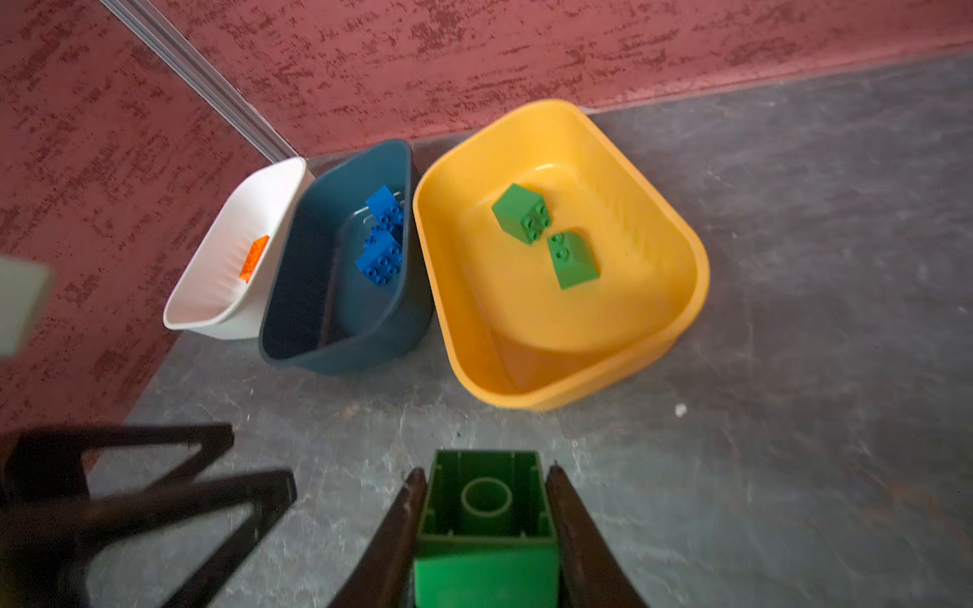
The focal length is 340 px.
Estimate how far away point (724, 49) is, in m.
0.32
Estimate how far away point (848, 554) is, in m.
0.16
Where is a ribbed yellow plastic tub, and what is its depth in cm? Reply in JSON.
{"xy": [647, 294], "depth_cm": 25.3}
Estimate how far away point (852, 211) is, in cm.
22.7
